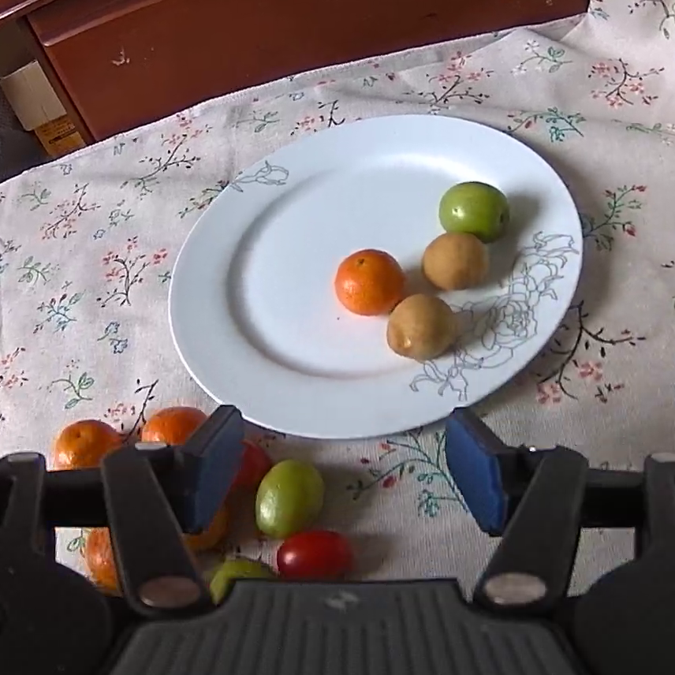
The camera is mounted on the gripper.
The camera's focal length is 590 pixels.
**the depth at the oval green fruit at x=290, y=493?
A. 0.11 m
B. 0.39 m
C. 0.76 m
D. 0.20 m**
D

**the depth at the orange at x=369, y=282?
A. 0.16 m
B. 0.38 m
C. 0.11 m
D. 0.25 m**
D

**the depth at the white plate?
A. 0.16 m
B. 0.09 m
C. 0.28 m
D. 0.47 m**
C

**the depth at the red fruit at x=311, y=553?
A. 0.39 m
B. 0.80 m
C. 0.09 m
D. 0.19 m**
D

